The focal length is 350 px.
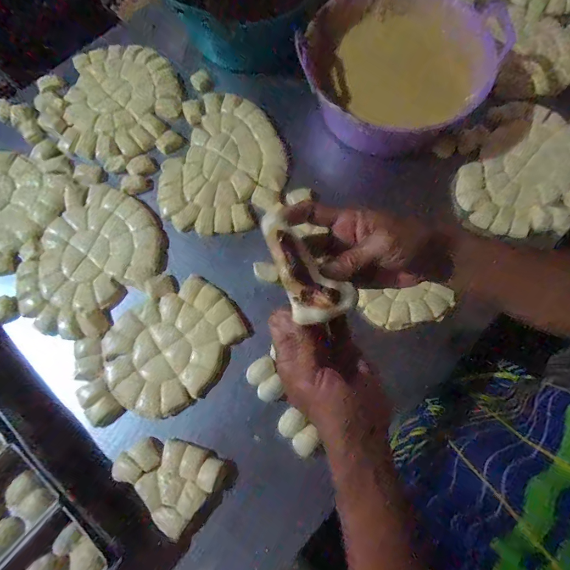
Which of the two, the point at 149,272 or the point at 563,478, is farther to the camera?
the point at 149,272

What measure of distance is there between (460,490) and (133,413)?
1.375 ft

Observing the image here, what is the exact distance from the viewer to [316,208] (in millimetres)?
316

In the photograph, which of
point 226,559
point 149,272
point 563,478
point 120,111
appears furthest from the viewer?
point 120,111

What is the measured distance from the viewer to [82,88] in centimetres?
64.0

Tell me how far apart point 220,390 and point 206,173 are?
35.2 centimetres

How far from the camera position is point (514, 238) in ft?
1.852

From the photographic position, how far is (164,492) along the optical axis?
1.519ft

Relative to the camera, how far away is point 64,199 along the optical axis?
0.584 m

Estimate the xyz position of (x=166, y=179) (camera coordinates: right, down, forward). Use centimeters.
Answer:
(-20.1, -17.8, 60.0)

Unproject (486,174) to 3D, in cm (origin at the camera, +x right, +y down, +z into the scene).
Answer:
(33.7, -18.5, 59.2)

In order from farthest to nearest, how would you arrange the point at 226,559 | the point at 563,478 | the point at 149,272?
the point at 149,272, the point at 226,559, the point at 563,478

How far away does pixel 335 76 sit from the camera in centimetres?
55.8

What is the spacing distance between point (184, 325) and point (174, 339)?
0.92 inches

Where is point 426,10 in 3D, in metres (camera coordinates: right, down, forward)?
(0.223, -0.434, 0.559)

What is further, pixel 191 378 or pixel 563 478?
pixel 191 378

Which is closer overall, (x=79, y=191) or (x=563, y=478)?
(x=563, y=478)

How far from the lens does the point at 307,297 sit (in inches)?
11.48

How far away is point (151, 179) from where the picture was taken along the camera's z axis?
60.9 centimetres

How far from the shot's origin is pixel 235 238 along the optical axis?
57.8 centimetres

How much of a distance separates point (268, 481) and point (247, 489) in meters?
0.029

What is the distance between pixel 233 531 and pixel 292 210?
16.67 inches

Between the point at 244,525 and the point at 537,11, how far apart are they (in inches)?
40.15
